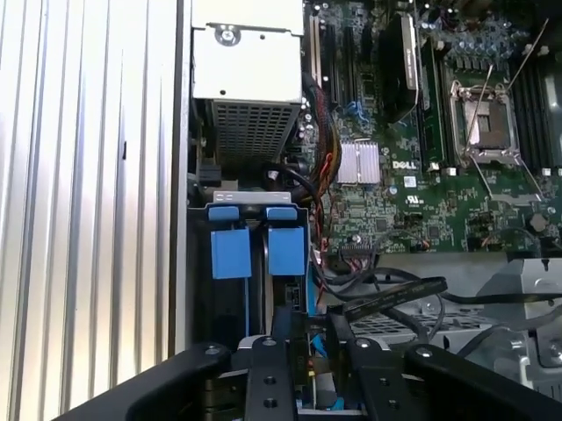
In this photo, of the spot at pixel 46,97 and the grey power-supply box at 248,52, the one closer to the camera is the grey power-supply box at 248,52.
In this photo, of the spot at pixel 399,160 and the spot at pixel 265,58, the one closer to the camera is the spot at pixel 265,58.
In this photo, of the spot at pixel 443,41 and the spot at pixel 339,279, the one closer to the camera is the spot at pixel 339,279.
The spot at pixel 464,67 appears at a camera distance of 386mm.
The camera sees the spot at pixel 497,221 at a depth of 373mm.
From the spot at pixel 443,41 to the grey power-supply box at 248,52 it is 293mm.
